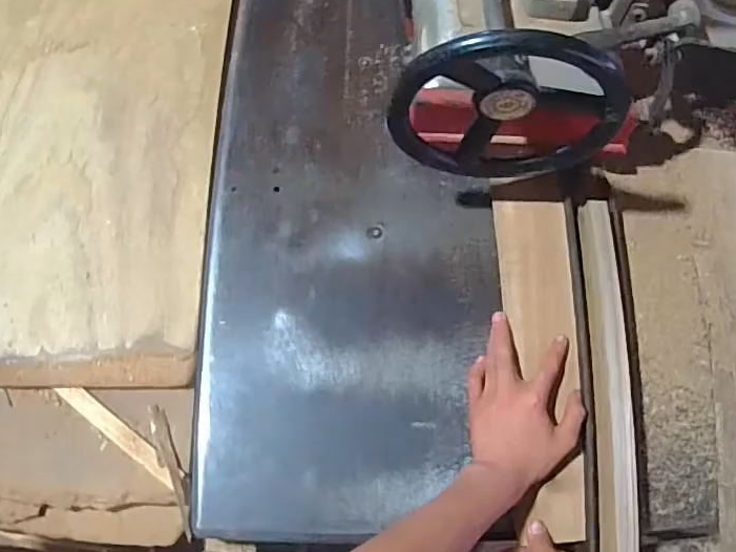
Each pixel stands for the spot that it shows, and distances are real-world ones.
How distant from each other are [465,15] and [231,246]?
36.2 cm

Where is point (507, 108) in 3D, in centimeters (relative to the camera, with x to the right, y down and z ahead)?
(12.8, -15.7, 57.5)

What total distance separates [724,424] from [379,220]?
1.534 ft

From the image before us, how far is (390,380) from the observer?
66.7 centimetres

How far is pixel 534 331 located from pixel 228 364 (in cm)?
32.9

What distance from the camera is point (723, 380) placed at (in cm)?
67.1

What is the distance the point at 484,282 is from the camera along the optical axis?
27.55 inches

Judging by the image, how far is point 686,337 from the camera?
2.280 feet

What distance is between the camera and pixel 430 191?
74.4 cm

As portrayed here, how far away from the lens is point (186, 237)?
73.6 cm

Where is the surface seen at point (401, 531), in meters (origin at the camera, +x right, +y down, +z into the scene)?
(0.024, 0.184, 0.441)

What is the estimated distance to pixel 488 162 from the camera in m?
0.641

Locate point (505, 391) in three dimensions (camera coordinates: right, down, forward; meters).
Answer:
(0.137, 0.115, 0.629)

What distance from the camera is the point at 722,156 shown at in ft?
2.525

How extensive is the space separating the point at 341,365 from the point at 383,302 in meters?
0.084

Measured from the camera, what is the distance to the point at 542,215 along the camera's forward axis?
0.715 m
